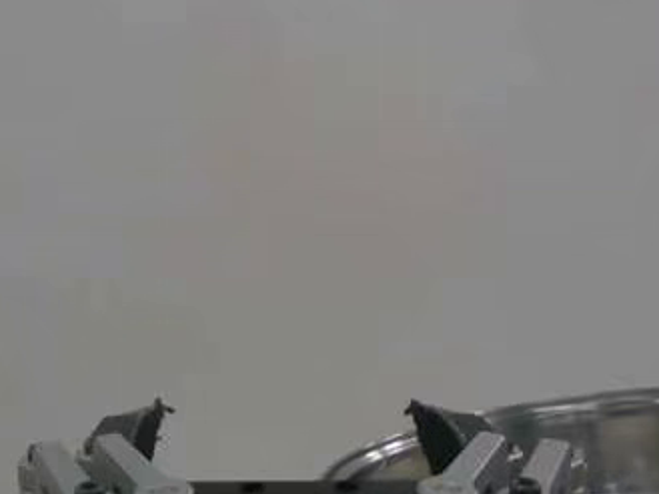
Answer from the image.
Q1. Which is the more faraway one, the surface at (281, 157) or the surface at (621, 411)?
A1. The surface at (281, 157).

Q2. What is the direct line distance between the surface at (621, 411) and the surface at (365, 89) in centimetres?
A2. 42.2 centimeters.

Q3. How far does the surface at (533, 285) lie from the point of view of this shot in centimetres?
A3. 81.1 centimeters.

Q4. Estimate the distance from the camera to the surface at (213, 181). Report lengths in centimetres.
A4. 67.7 centimeters.

